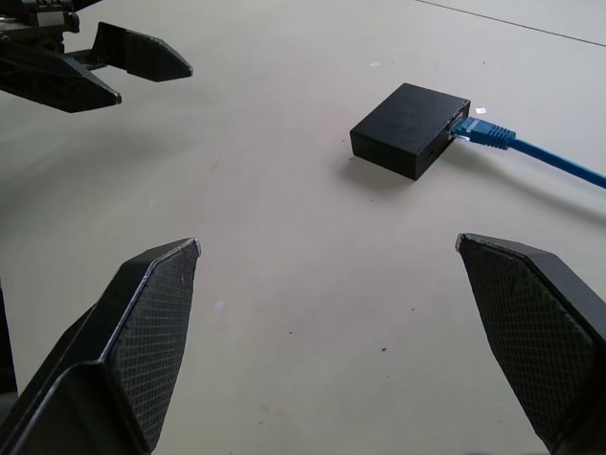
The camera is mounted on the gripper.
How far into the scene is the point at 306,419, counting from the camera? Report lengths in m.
That's 0.143 metres.
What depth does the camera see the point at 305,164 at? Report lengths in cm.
Somewhere near 23.9 centimetres.
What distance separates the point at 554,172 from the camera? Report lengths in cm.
Its depth is about 19.2 centimetres.
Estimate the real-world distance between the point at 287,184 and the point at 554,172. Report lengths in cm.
Approximately 14.3 centimetres.
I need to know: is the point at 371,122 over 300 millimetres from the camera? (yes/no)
No.
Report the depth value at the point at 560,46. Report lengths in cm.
Approximately 26.0 centimetres.
